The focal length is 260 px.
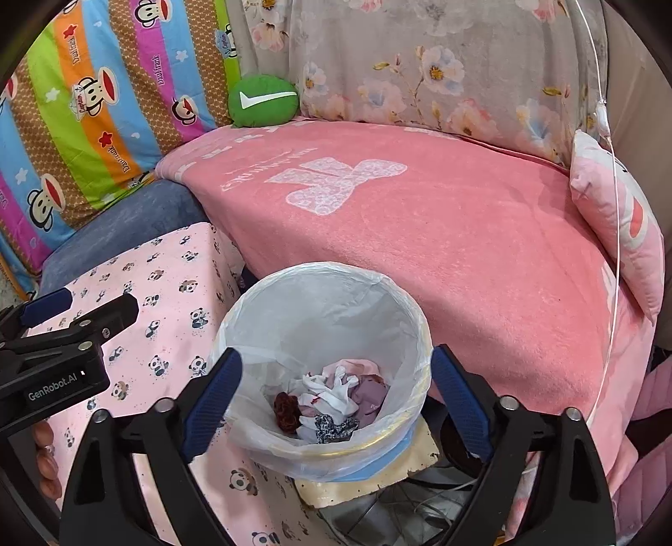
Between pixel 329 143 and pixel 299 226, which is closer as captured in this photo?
pixel 299 226

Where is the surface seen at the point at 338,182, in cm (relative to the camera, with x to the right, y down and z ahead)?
(0.1, -19.1, 47.3)

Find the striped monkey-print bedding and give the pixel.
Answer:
(84, 105)

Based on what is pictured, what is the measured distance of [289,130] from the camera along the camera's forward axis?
843mm

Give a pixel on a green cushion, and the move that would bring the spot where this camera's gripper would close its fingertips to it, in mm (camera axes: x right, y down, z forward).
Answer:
(263, 101), offset (-342, -868, 820)

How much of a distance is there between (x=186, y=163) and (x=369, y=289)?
32.38 inches

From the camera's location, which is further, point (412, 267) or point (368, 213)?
point (368, 213)

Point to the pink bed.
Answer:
(441, 235)

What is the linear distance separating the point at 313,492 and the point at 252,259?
0.491 meters

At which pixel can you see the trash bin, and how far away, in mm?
(420, 332), 265 mm

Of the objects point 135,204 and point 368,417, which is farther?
point 135,204

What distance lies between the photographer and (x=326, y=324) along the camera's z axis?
16.32 inches

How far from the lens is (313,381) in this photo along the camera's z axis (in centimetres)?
41.4

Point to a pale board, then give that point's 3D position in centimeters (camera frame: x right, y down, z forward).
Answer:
(416, 456), at (13.7, 30.2, 36.6)

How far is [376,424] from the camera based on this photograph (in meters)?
0.203

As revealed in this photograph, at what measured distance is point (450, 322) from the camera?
0.894ft

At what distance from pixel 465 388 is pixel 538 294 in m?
0.266

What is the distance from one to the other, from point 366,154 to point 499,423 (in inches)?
24.69

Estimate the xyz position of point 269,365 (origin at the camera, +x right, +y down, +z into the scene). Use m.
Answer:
(-0.102, 0.124, 0.369)

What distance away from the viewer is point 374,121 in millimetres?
867

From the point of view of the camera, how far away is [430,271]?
0.969ft

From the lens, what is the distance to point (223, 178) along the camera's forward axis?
1.829ft
